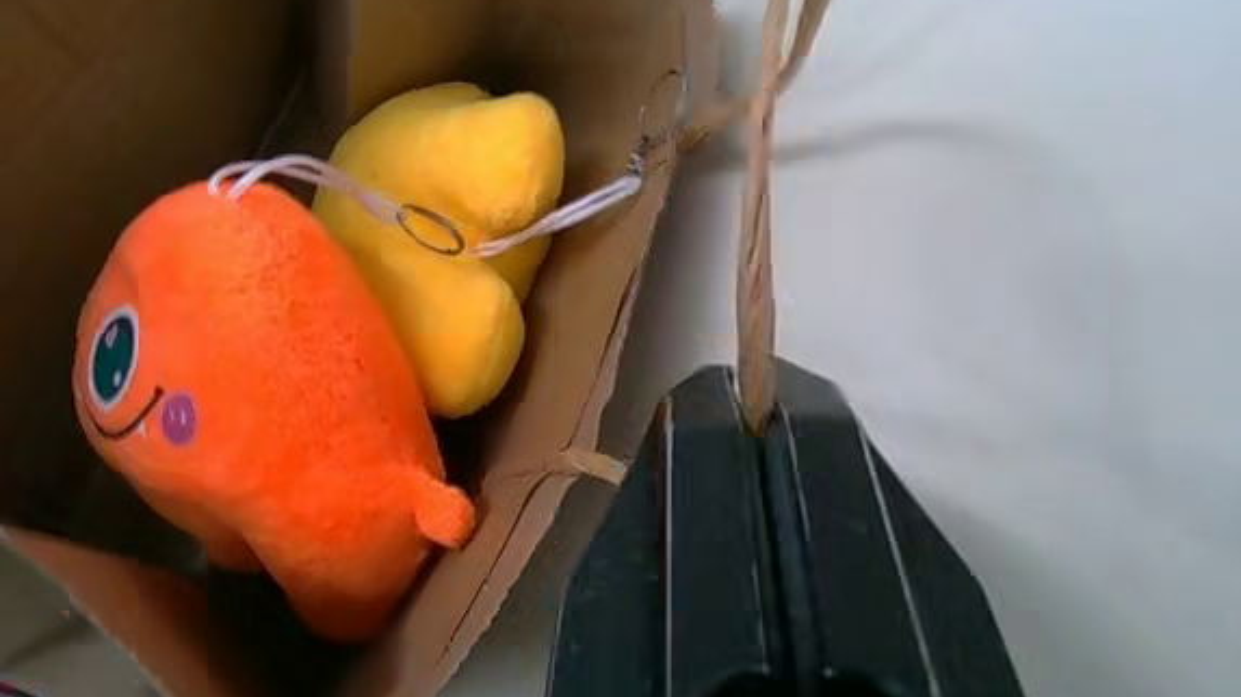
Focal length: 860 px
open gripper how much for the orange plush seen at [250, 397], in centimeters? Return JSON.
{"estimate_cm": 5.7}
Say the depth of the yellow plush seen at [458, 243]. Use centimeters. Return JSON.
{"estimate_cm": 18.9}
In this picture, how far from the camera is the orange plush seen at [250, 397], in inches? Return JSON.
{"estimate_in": 6.2}
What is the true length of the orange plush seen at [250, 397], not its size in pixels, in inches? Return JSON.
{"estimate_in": 3.5}
